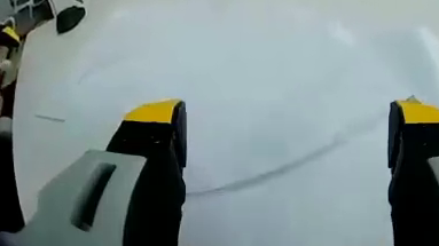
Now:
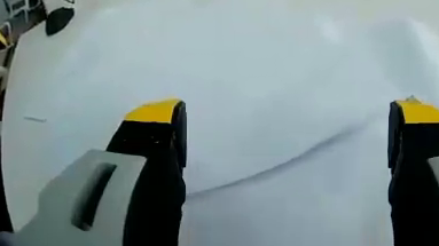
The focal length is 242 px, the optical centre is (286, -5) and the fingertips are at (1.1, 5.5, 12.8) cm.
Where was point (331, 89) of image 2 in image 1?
[341, 94]
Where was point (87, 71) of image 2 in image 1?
[96, 71]
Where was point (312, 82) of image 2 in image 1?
[322, 87]
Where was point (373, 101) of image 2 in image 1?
[379, 106]
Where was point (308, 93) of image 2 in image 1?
[318, 97]
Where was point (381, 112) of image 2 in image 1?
[382, 113]
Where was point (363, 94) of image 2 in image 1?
[371, 99]
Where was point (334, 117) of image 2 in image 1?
[340, 121]
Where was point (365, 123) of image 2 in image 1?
[370, 126]
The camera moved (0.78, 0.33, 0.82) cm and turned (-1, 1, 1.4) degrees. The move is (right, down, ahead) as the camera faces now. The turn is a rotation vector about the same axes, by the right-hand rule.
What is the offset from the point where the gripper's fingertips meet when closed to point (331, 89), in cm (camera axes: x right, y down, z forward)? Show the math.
In image 1: (341, 94)
Lens distortion: too large to triangulate
Depth ≈ 16.6 cm
Right of the camera ≈ 3.3 cm
Down from the camera ≈ 6.9 cm
Offset = (right, down, depth) - fingertips = (3.3, 6.9, 16.6) - (1.1, 5.5, 12.8) = (2.2, 1.4, 3.8) cm
Between the fingers? no
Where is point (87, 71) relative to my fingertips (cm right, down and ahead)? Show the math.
In image 1: (96, 71)
Lens distortion: too large to triangulate
Depth ≈ 20.6 cm
Right of the camera ≈ -24.0 cm
Down from the camera ≈ 9.2 cm
Offset = (right, down, depth) - fingertips = (-24.0, 9.2, 20.6) - (1.1, 5.5, 12.8) = (-25.1, 3.7, 7.8) cm
Between the fingers? no
